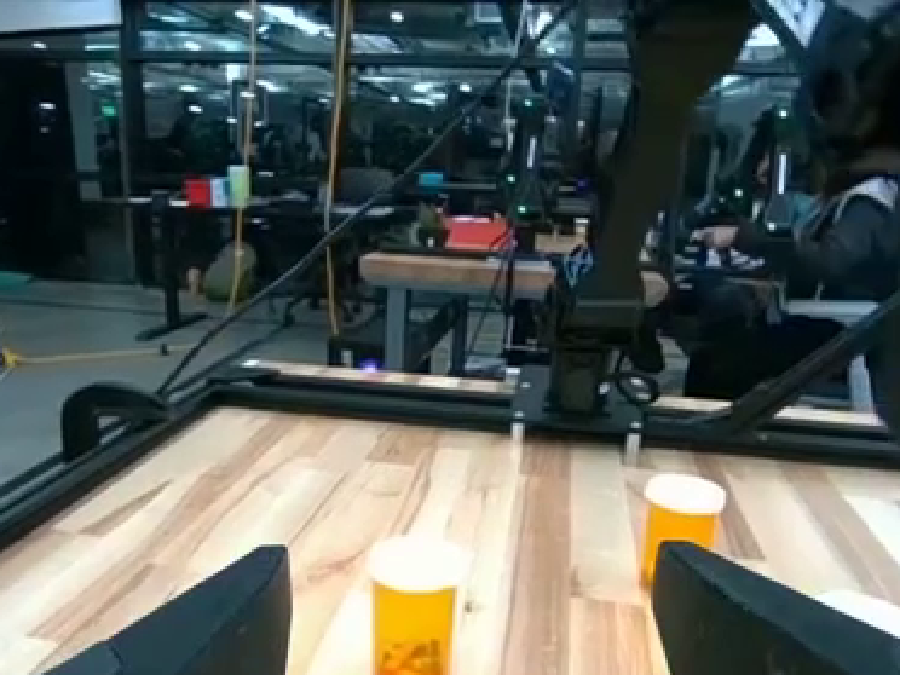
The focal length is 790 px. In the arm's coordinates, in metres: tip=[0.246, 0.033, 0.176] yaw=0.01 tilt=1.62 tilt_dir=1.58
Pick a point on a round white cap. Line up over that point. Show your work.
Round white cap: pixel (417, 564)
Where the gripper would land: below the image
Offset right in the image ≈ -0.002 m
Offset up in the image ≈ 0.244 m
Image right, in the arm's axes = (cos(yaw), sin(yaw)) = (cos(0.01), sin(0.01)) = (1.000, 0.010)
Image up, in the arm's axes = (-sin(yaw), cos(yaw)) = (-0.010, 1.000)
Move = offset right × image right + offset up × image up = -0.002 × (1.000, 0.010) + 0.244 × (-0.010, 1.000) = (-0.004, 0.244) m
New position = tip + move = (0.246, 0.033) + (-0.004, 0.244) = (0.242, 0.277) m
Distance to move = √((-0.004)² + 0.244²) = 0.244 m
Lined up before moving (within 0.02 m)? 0.244 ≥ 0.02, so no
